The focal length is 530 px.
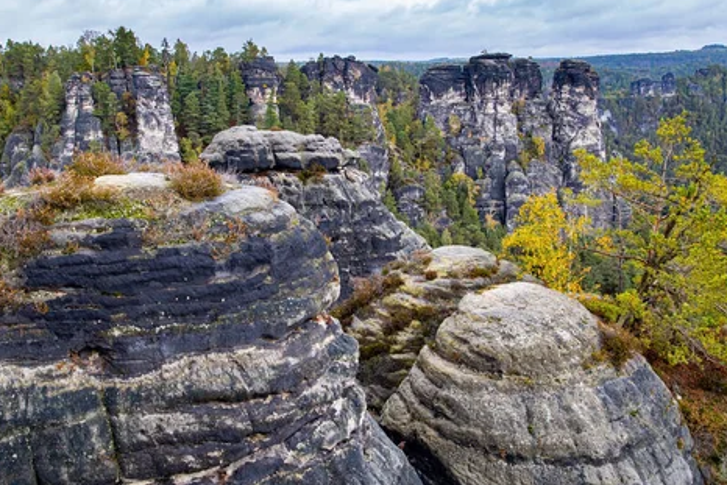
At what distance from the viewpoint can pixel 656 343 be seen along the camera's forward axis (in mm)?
21454

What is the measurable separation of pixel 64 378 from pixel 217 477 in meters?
3.82

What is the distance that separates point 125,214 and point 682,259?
1970 cm

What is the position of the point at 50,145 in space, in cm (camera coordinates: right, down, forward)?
(-4374, -1353, 7130)

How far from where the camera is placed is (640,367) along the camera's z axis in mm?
18548

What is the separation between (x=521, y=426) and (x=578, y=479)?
207 cm

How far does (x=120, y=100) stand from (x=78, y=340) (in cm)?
7309

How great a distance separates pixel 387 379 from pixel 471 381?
5201 millimetres

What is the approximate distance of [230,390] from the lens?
1153 cm

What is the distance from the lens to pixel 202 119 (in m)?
75.7

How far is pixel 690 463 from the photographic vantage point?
18.3 meters

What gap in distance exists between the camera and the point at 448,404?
17522mm

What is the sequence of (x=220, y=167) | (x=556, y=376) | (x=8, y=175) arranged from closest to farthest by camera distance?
1. (x=556, y=376)
2. (x=220, y=167)
3. (x=8, y=175)

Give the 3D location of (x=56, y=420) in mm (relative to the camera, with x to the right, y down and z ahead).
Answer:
(-6115, 3538, 10358)

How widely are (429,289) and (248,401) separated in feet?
45.5

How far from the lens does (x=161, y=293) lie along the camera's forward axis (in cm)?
1135

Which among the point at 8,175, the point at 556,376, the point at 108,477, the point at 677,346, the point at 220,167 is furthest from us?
the point at 8,175

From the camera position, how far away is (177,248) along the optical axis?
11.6m

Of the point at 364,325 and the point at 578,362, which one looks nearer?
the point at 578,362

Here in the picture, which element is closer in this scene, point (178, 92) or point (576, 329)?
point (576, 329)

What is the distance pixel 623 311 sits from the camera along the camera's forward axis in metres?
20.7

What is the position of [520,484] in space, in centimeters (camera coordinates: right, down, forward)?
(462, 716, 1627)
